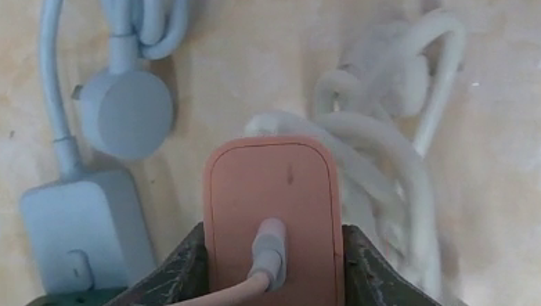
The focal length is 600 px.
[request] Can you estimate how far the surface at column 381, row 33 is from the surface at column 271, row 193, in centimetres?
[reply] 13.1 cm
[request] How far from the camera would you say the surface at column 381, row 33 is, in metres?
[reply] 0.229 m
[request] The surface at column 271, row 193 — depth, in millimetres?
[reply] 118 mm
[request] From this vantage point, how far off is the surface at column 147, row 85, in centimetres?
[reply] 23.9 cm
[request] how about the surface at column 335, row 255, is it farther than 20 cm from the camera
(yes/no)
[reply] No
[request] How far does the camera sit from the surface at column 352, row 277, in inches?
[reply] 4.4 in
